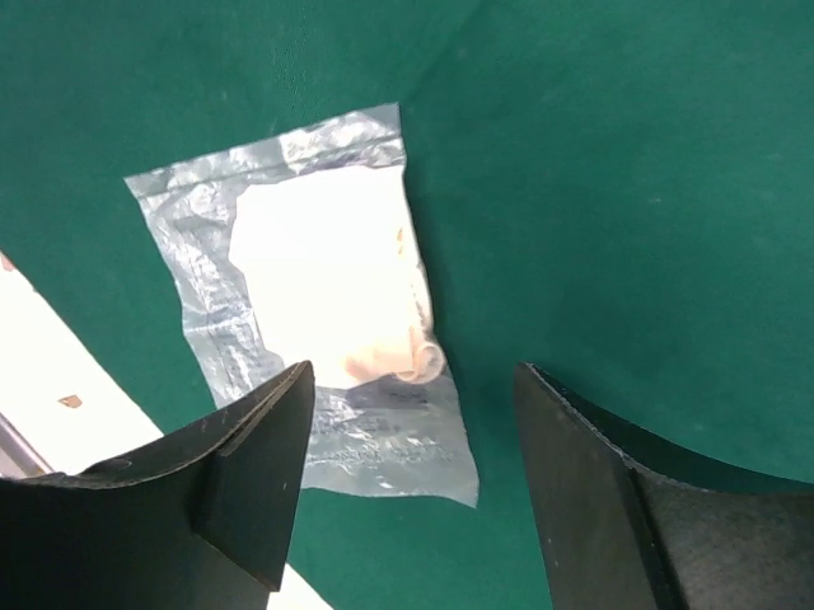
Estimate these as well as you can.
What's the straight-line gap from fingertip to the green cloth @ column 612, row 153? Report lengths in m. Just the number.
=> 0.081
